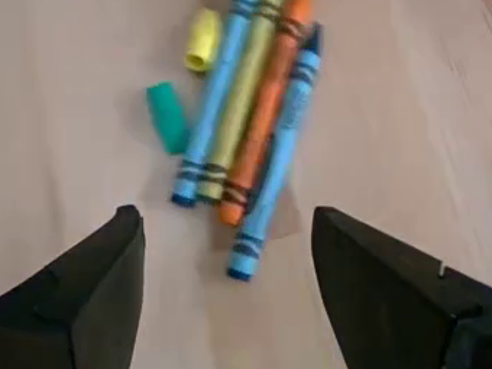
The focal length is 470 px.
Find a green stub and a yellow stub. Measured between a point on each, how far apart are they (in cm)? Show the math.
Green stub: at (170, 116), depth ≈ 16.4 cm
Yellow stub: at (204, 39), depth ≈ 16.4 cm
Gap in the image plane ≈ 3.0 cm
Depth gap = 16.4 - 16.4 = 0.0 cm
Total distance = √(gap in the image plane² + depth gap²) = √(3.0² + 0.0²) = 3.0 cm
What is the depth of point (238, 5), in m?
0.166
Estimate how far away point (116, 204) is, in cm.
16.7
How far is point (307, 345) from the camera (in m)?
0.151
